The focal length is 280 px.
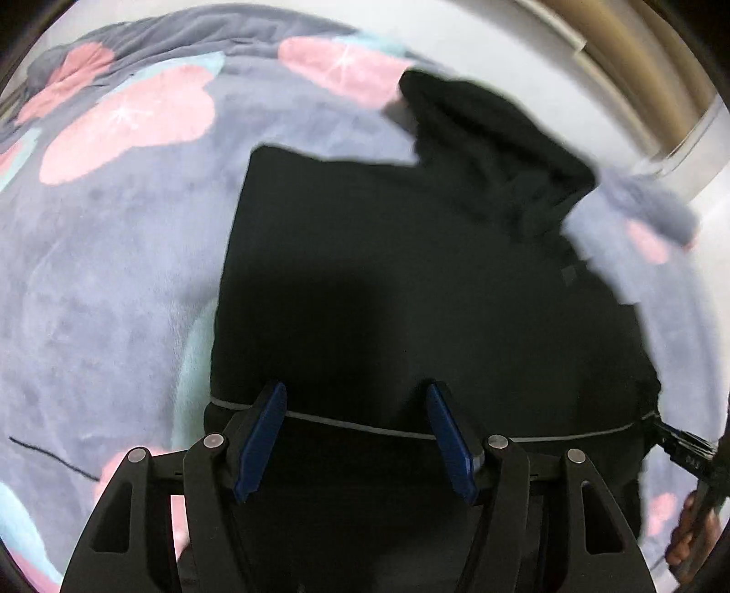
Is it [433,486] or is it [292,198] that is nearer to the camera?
[433,486]

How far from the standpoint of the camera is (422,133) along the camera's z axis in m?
0.239

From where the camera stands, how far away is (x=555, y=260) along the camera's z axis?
22.5cm

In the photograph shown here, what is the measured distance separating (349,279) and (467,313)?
0.074m

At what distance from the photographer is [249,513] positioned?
0.310 feet

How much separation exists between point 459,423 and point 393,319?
2.71 inches

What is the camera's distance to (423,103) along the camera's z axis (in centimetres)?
23.1

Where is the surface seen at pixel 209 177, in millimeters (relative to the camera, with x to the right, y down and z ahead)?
(-104, -91, 156)

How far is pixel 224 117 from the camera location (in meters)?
0.182

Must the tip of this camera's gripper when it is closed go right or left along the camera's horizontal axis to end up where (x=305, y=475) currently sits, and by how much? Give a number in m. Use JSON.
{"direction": "left", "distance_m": 0.025}

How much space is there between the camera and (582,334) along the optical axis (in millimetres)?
197

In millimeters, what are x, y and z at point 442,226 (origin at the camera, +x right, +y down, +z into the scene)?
(55, -59, 182)

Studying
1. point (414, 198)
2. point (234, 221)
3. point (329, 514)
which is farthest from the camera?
point (414, 198)

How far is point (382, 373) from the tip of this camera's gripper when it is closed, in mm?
11

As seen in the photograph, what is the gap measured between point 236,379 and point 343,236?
94mm

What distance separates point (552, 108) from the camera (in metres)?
0.379

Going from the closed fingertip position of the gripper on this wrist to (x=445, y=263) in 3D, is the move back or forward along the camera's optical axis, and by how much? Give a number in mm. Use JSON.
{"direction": "forward", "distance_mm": 39}

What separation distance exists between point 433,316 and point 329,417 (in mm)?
77

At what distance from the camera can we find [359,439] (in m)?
0.120

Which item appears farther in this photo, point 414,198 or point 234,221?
point 414,198

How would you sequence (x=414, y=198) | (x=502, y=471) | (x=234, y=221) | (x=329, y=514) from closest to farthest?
(x=502, y=471), (x=329, y=514), (x=234, y=221), (x=414, y=198)

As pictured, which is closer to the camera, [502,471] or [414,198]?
[502,471]

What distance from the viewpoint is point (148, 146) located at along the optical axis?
0.487 ft

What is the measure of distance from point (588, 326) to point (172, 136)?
1.331 ft

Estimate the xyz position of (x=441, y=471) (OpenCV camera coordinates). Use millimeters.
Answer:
(41, 82, 123)

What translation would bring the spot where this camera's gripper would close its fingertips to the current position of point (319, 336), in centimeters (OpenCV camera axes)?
(-2.0, -2.3, 0.1)

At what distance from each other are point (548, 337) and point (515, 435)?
8.2 centimetres
